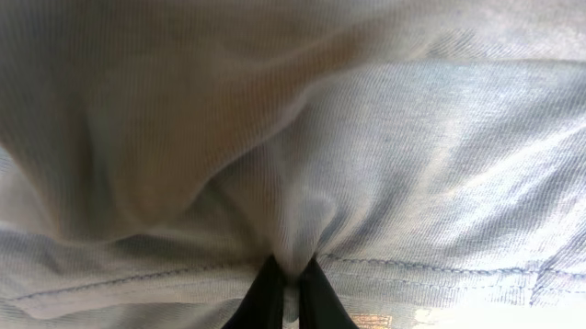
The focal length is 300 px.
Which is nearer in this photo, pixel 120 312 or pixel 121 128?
pixel 121 128

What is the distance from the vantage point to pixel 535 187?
8.8 cm

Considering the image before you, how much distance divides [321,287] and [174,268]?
0.053 m

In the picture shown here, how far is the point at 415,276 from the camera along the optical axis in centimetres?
9.9

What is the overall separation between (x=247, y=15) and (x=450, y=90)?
5.6cm

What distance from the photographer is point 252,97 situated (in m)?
0.077

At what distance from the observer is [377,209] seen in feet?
0.295

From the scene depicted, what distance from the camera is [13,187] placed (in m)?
0.088

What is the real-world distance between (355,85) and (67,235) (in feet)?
0.316

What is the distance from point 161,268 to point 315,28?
3.41 inches

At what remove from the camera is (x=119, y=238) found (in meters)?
0.093

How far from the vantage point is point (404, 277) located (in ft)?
0.324

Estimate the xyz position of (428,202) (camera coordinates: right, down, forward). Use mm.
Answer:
(40, 11, 89)

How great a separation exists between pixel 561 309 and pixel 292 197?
10.4 centimetres

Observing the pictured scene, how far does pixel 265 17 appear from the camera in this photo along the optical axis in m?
0.073

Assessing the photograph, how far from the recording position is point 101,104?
80 millimetres

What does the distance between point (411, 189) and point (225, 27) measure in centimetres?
6.7

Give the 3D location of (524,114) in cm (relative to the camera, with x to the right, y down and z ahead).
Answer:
(6.3, -1.4, 8.0)

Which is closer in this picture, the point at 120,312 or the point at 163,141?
the point at 163,141

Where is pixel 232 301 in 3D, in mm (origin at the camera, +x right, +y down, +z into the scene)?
(-21, 47, 102)
